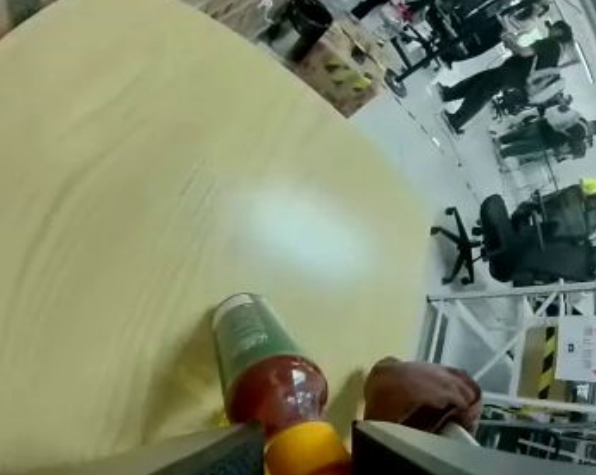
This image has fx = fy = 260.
> When you look at this photo, can you tell me which of the two, pixel (398, 384) or pixel (431, 425), is positioned farther away from the camera that took it?
pixel (398, 384)
> depth of pixel (283, 370)
(in inches)
4.1
> At what distance from the camera does pixel (111, 396) appear? (in inches)
5.7
> What depth does the camera see pixel (307, 195) at? (in inches)
11.4
> Who's closer to the camera, pixel (364, 436) or pixel (436, 260)?
pixel (364, 436)
> Give an estimate of the distance between pixel (364, 436) and pixel (283, 370). (in inches)
1.8
